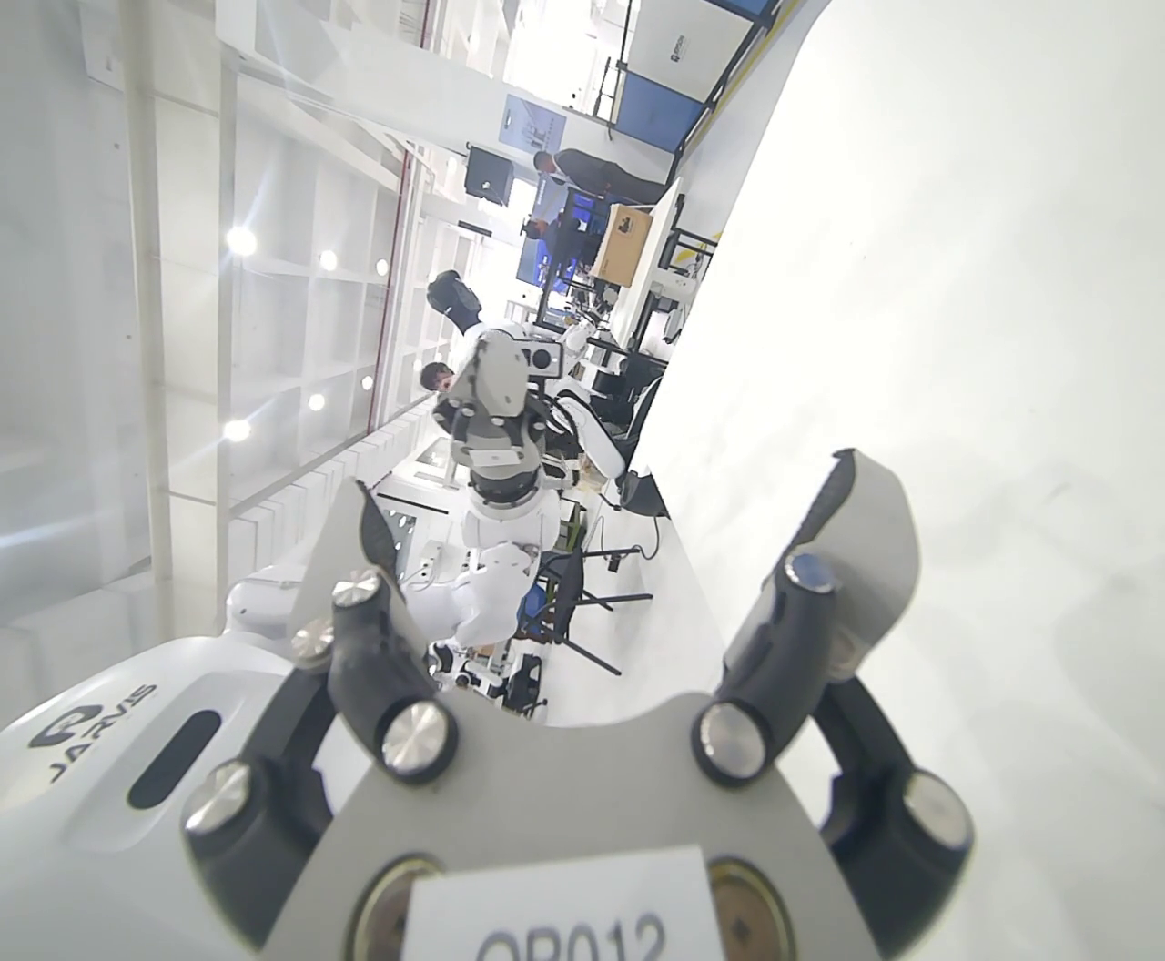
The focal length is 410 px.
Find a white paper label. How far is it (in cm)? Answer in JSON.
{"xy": [555, 911], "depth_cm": 4.3}
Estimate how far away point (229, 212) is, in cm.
312.6
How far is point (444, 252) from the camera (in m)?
5.075
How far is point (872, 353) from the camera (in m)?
0.238
